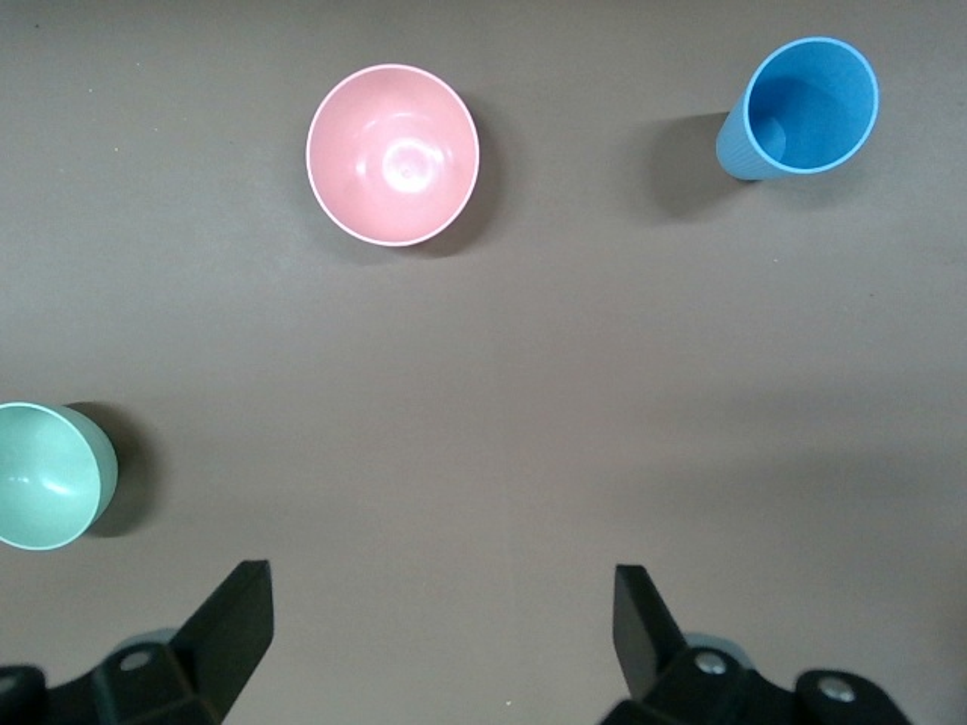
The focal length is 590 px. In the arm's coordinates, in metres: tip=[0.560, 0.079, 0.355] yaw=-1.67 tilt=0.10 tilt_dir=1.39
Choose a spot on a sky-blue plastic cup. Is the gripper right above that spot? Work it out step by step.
Sky-blue plastic cup: pixel (804, 114)
Where the gripper would land: (511, 389)
Offset right in the picture ≈ 0.222 m
Offset up in the picture ≈ 0.215 m
Picture right, in the arm's axes = (cos(yaw), sin(yaw)) = (cos(-1.67), sin(-1.67)) = (-0.099, -0.995)
Picture up, in the arm's axes = (-sin(yaw), cos(yaw)) = (0.995, -0.099)
Move = offset right × picture right + offset up × picture up = 0.222 × (-0.099, -0.995) + 0.215 × (0.995, -0.099) = (0.192, -0.242) m
Target = tip + move = (0.560, 0.079) + (0.192, -0.242) = (0.752, -0.163) m
Length of the move = √(0.192² + (-0.242)²) = 0.309 m
Lined up (within 0.02 m)? 0.309 ≥ 0.02, so no
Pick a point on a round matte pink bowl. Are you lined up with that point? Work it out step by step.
Round matte pink bowl: pixel (395, 147)
Where the gripper would land: (511, 389)
Offset right in the picture ≈ -0.095 m
Offset up in the picture ≈ 0.207 m
Picture right, in the arm's axes = (cos(yaw), sin(yaw)) = (cos(-1.67), sin(-1.67)) = (-0.099, -0.995)
Picture up, in the arm's axes = (-sin(yaw), cos(yaw)) = (0.995, -0.099)
Move = offset right × picture right + offset up × picture up = -0.095 × (-0.099, -0.995) + 0.207 × (0.995, -0.099) = (0.215, 0.074) m
Target = tip + move = (0.560, 0.079) + (0.215, 0.074) = (0.775, 0.153) m
Length of the move = √(0.215² + 0.074²) = 0.227 m
Lined up (within 0.02 m)? 0.227 ≥ 0.02, so no
